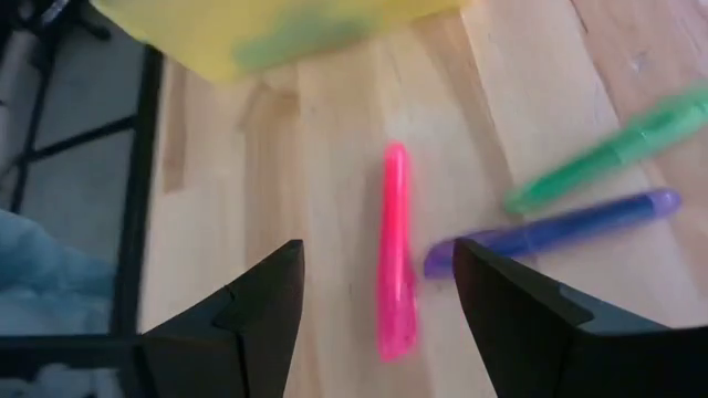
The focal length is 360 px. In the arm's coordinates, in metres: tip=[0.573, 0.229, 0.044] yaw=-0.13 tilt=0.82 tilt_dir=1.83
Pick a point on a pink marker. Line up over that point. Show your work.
Pink marker: at (395, 249)
Spot straight below the gripper: (417, 279)
Gap right in the picture ≈ -0.007 m
Gap up in the picture ≈ 0.011 m
Picture right, in the arm's axes = (cos(yaw), sin(yaw)) = (cos(-0.13), sin(-0.13)) = (0.992, -0.130)
Picture up, in the arm's axes = (-sin(yaw), cos(yaw)) = (0.130, 0.992)
Move = gap right × picture right + gap up × picture up = -0.007 × (0.992, -0.130) + 0.011 × (0.130, 0.992) = (-0.006, 0.012) m
Target = tip + move = (0.573, 0.229) + (-0.006, 0.012) = (0.567, 0.241) m
Distance to move = √((-0.006)² + 0.012²) = 0.013 m
Lined up before moving (within 0.02 m)? 0.013 < 0.02, so yes
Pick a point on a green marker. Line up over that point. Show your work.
Green marker: at (608, 149)
Spot straight below the gripper: (417, 279)
Gap right in the picture ≈ 0.076 m
Gap up in the picture ≈ 0.042 m
Picture right, in the arm's axes = (cos(yaw), sin(yaw)) = (cos(-0.13), sin(-0.13)) = (0.992, -0.130)
Picture up, in the arm's axes = (-sin(yaw), cos(yaw)) = (0.130, 0.992)
Move = gap right × picture right + gap up × picture up = 0.076 × (0.992, -0.130) + 0.042 × (0.130, 0.992) = (0.081, 0.032) m
Target = tip + move = (0.573, 0.229) + (0.081, 0.032) = (0.654, 0.261) m
Distance to move = √(0.081² + 0.032²) = 0.087 m
Lined up before moving (within 0.02 m)? 0.087 ≥ 0.02, so no
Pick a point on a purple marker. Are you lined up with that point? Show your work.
Purple marker: at (553, 230)
Spot straight below the gripper: (417, 279)
Gap right in the picture ≈ 0.053 m
Gap up in the picture ≈ 0.014 m
Picture right, in the arm's axes = (cos(yaw), sin(yaw)) = (cos(-0.13), sin(-0.13)) = (0.992, -0.130)
Picture up, in the arm's axes = (-sin(yaw), cos(yaw)) = (0.130, 0.992)
Move = gap right × picture right + gap up × picture up = 0.053 × (0.992, -0.130) + 0.014 × (0.130, 0.992) = (0.054, 0.007) m
Target = tip + move = (0.573, 0.229) + (0.054, 0.007) = (0.627, 0.236) m
Distance to move = √(0.054² + 0.007²) = 0.054 m
Lined up (within 0.02 m)? 0.054 ≥ 0.02, so no
